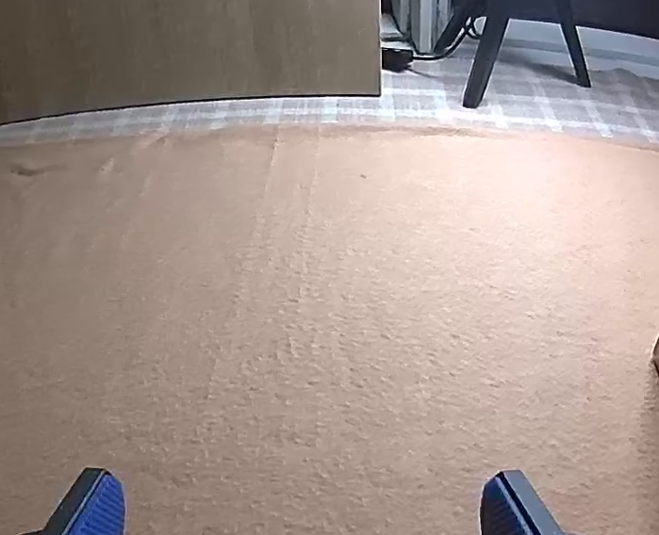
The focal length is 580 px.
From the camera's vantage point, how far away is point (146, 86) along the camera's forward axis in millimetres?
512

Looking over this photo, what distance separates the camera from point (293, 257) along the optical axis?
14.32 inches

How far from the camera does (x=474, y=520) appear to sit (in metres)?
0.242

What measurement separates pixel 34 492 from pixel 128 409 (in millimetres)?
69

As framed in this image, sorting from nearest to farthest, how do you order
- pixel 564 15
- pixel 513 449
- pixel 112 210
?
pixel 513 449, pixel 112 210, pixel 564 15

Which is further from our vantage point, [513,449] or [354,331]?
[354,331]

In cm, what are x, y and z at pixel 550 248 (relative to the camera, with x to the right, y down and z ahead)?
(14.4, -1.5, 36.1)

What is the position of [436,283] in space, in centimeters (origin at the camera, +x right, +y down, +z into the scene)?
(6.4, 0.9, 34.4)

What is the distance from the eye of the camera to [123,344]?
1.057 ft

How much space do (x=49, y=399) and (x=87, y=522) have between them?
242 millimetres

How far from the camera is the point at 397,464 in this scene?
264 millimetres

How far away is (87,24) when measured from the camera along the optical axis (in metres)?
0.476

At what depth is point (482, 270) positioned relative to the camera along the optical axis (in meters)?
0.350

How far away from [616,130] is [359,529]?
41.1 cm

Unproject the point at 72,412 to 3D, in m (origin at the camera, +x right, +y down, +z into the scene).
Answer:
(-0.141, 0.078, 0.291)

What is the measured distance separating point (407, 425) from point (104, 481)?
202 mm

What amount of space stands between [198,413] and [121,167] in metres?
0.247

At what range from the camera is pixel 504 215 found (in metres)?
0.385

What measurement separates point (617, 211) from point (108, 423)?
1.192 ft

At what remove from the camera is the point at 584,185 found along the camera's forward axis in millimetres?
407

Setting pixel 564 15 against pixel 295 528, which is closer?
pixel 295 528

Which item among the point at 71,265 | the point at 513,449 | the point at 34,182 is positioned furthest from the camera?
the point at 34,182

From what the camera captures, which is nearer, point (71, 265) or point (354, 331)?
point (354, 331)
